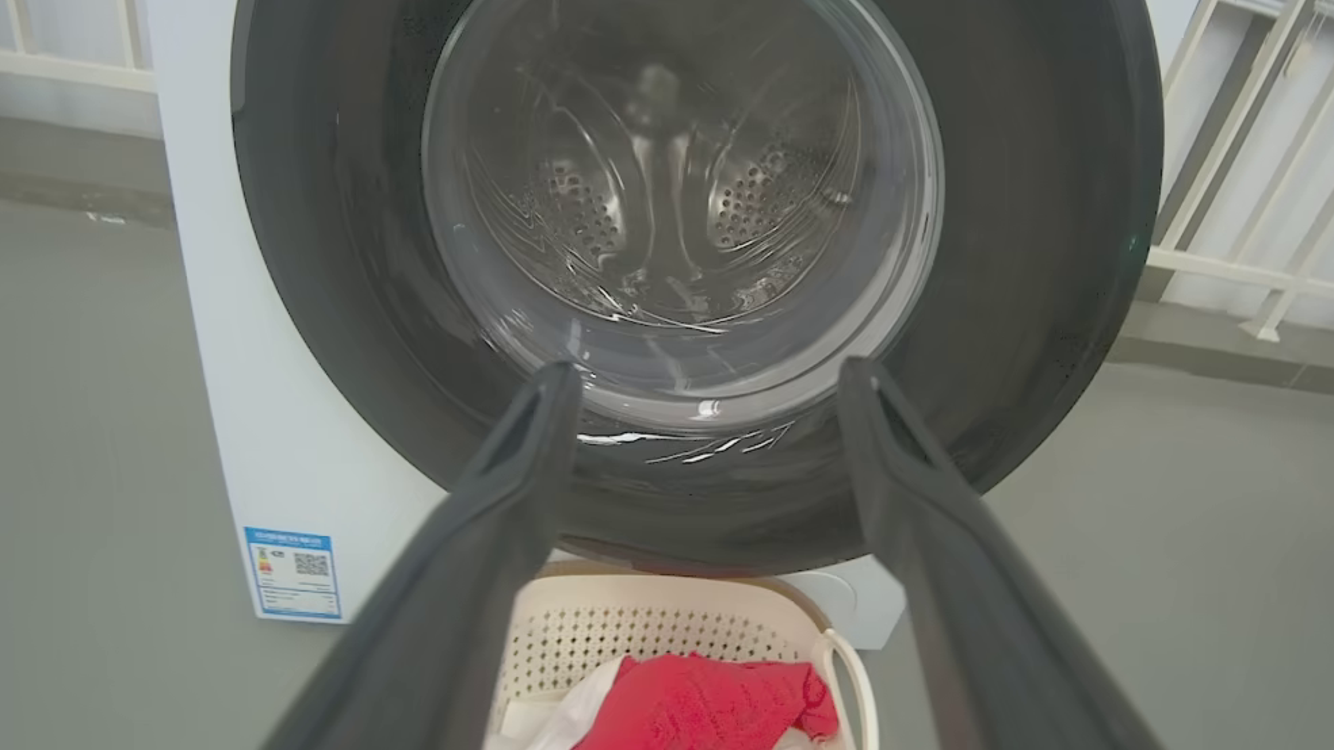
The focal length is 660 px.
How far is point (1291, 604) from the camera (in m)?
0.93
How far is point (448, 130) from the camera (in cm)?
41.4
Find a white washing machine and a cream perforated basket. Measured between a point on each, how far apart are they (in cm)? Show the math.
White washing machine: pixel (661, 79), depth: about 42.2 cm
Cream perforated basket: pixel (589, 620), depth: about 58.3 cm
Gap across the image: about 42.7 cm
Depth gap = 58.3 - 42.2 = 16.1 cm
Total distance = sqrt(gap across the image^2 + depth gap^2) = sqrt(42.7^2 + 16.1^2) = 45.6 cm
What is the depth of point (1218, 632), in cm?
84.9
